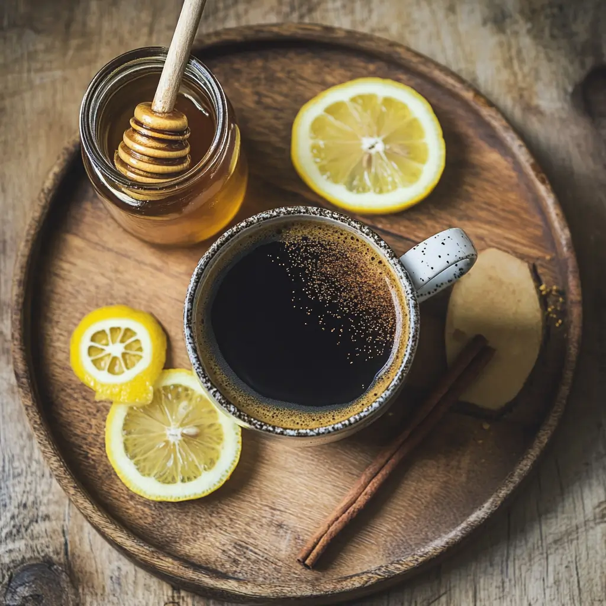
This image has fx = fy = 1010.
Operator: In this image, which is closer: the spot at pixel column 586, row 404 or the speckled ceramic mug at column 404, row 269? Answer in a sentence.
Robot: I'd say the speckled ceramic mug at column 404, row 269.
Operator: Compute the depth of the lemon slice at column 368, row 145 in camera coordinates. Answer in a sentence.
Robot: It's roughly 43.0 centimetres from the lens.
Operator: Please report the distance between the lens and the cinnamon stick at column 400, row 445. Tell me briefly.
Robot: 41.4 centimetres, roughly.
Operator: Are the camera and the spot at pixel column 440, row 308 more than 100 centimetres apart? Answer yes or no.
Robot: No.
Operator: What's the distance from my viewpoint to the glass honey jar at column 207, row 143? Answer in a sentence.
Robot: It's 40.9 centimetres away.
Operator: Determine whether the peeled ginger root at column 499, row 322 is positioned at a distance of less than 25 centimetres from the camera. Answer yes or no.
Robot: No.
